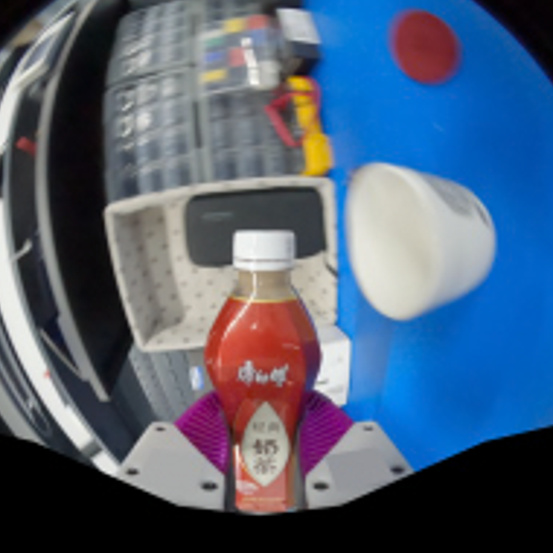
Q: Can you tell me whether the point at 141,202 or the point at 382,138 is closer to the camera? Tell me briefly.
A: That would be the point at 382,138.
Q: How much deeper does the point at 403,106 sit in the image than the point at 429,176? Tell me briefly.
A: The point at 403,106 is farther by 6cm.
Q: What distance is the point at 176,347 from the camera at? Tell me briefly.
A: 39cm, roughly.
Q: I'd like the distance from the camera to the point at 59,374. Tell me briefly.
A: Somewhere near 42cm.
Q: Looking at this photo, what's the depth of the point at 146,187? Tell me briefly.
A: Approximately 40cm.
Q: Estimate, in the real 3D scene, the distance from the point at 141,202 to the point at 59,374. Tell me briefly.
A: roughly 51cm
